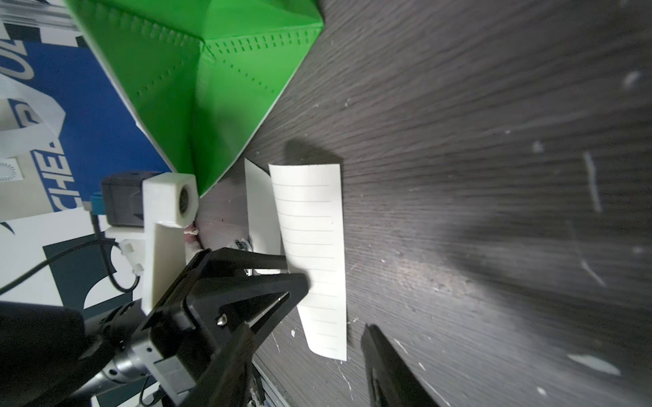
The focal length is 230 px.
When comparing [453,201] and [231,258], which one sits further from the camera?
[231,258]

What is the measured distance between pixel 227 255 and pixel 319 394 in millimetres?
175

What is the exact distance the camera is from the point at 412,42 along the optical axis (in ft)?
0.302

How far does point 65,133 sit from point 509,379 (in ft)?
1.570

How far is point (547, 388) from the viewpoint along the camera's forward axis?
85 mm

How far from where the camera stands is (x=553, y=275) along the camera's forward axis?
7.7cm

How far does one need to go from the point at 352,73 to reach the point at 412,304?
11.8 centimetres

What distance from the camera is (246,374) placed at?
0.278 ft

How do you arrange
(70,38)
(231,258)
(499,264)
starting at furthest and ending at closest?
(70,38)
(231,258)
(499,264)

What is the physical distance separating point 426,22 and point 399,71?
17mm

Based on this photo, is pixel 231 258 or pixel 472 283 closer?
pixel 472 283

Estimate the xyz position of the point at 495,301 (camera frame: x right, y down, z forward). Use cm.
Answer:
(7.3, 3.6, 9.2)

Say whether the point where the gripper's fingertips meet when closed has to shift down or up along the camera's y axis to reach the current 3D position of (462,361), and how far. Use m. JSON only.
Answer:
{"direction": "down", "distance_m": 0.019}

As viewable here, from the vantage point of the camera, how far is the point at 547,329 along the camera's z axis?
8.1cm

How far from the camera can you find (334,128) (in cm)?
13.5

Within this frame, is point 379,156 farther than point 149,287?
No

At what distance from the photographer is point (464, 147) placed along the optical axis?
87 millimetres

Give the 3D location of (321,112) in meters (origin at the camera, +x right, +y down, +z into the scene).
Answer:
(0.004, -0.053, 0.139)

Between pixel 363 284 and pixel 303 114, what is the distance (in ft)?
0.366

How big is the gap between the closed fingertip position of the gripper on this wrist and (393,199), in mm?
70

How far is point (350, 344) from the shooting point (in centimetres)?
17.5

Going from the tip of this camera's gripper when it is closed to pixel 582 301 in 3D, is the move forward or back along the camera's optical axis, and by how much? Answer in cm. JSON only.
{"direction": "back", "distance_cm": 2.3}

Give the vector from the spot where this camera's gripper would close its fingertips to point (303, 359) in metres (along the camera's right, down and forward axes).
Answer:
(-0.013, 0.110, 0.159)

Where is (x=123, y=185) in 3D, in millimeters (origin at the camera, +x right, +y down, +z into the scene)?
(-116, -11, 139)

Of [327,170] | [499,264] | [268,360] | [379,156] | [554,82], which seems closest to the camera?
[554,82]

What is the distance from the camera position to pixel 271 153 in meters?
0.194
